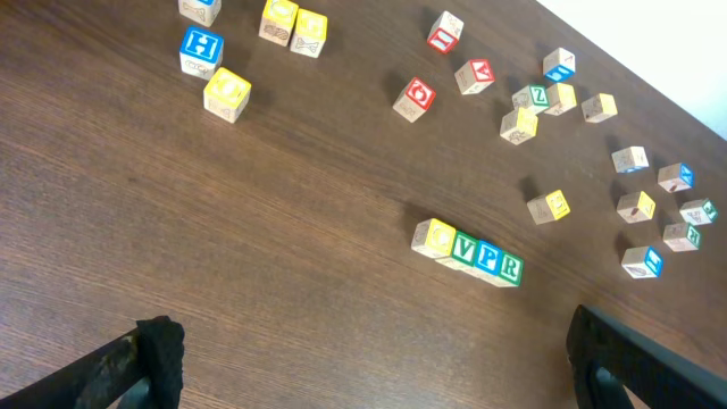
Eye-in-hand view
* **the yellow cube at pixel [228, 89] real width:** 34 mm
* **distance the green-faced cube at pixel [531, 97] to the yellow cube at pixel [228, 89]:** 374 mm
* **depth order the yellow cube at pixel [228, 89] vs the green-faced cube at pixel [531, 97] - farther:** The green-faced cube
